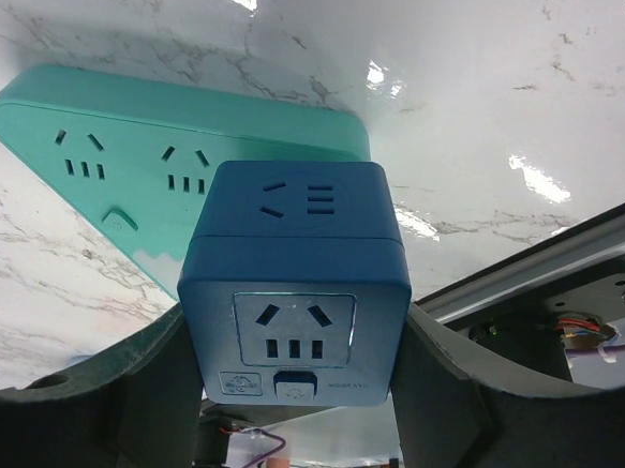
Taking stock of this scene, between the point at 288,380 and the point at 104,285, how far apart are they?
0.266 metres

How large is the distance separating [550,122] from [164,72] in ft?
0.546

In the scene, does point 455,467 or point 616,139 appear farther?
point 616,139

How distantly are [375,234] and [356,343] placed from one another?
30 mm

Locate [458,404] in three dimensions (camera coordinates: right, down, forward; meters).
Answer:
(0.026, 0.031, 0.075)

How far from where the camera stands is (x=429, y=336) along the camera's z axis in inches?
3.88

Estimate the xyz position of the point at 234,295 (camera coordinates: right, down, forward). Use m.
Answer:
(-0.019, 0.015, 0.104)

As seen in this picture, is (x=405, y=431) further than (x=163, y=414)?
Yes

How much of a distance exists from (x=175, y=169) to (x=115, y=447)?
11.9cm

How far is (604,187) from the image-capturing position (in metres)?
0.216

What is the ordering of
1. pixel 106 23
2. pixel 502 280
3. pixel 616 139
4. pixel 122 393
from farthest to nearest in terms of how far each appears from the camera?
pixel 502 280
pixel 616 139
pixel 106 23
pixel 122 393

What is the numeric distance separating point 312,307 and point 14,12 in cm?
15.8

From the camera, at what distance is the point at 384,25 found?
0.153 meters

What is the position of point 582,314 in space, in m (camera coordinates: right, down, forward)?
(0.204, 0.061, 0.319)

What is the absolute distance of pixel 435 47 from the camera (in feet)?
0.521

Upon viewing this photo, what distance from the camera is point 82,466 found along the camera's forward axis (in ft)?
0.200

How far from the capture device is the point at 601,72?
164 mm

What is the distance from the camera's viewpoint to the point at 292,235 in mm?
112

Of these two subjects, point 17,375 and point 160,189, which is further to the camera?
point 17,375

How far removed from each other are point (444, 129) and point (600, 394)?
0.163 metres

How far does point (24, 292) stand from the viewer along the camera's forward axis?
0.353 meters

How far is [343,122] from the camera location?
17.8 centimetres

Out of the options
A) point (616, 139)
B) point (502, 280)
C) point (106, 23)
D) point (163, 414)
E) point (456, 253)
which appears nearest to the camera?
point (163, 414)
